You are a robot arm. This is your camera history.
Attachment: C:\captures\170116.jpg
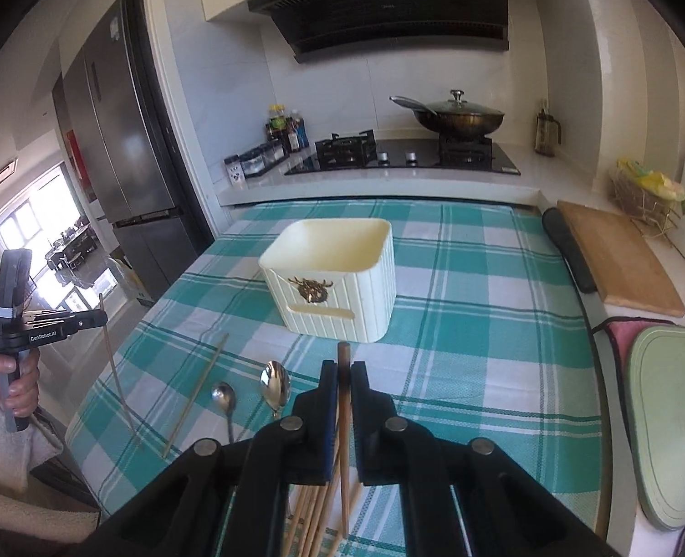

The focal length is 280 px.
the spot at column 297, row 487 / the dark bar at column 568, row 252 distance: 55.2 centimeters.
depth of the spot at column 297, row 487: 23.5 centimeters.
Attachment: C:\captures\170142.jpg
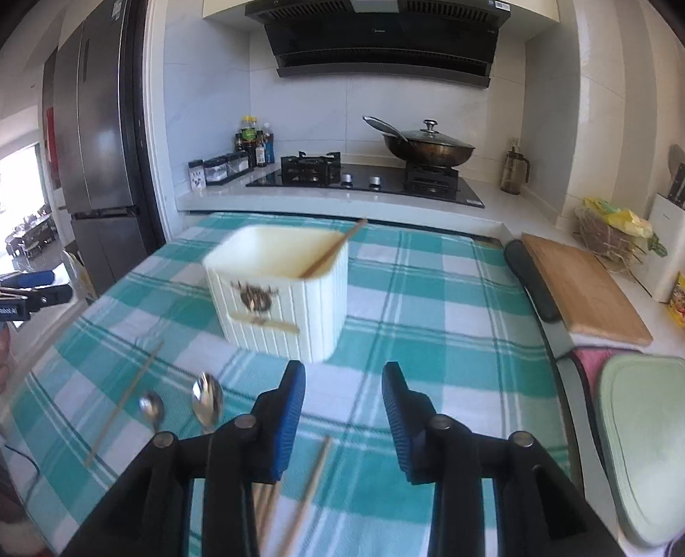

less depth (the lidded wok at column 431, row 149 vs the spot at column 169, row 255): The spot at column 169, row 255.
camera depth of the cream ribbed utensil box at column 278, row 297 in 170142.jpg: 28.7 centimeters.
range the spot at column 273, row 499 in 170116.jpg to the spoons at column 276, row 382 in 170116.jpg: 29.9 centimeters.
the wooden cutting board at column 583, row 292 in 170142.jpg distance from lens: 33.3 centimeters.
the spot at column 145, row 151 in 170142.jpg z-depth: 67.0 centimeters.
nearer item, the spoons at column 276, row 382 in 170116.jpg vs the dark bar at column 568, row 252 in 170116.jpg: The spoons.
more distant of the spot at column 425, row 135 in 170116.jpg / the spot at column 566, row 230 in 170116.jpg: The spot at column 425, row 135 in 170116.jpg.
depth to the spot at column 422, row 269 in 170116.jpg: 48.2 centimeters.
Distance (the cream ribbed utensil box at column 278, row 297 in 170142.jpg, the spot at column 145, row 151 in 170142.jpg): 81.3 centimeters.
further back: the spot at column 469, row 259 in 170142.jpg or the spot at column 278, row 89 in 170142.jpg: The spot at column 278, row 89 in 170142.jpg.
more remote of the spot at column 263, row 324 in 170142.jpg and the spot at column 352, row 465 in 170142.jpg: The spot at column 263, row 324 in 170142.jpg.
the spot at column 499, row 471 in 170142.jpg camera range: 5.9 centimeters.
